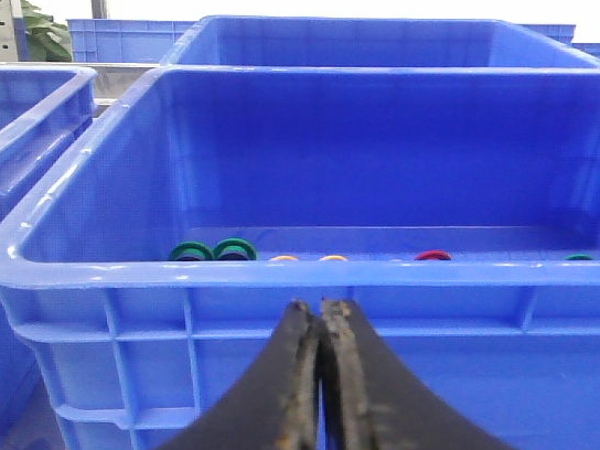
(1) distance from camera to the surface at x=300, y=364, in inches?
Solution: 3.4 in
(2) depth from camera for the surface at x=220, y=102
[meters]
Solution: 0.471 m
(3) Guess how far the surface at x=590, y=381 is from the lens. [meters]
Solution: 0.234 m
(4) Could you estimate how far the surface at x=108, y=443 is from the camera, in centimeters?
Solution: 24.8 cm
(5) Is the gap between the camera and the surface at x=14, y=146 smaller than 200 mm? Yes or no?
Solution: no
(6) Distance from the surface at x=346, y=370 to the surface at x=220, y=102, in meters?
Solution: 0.415 m
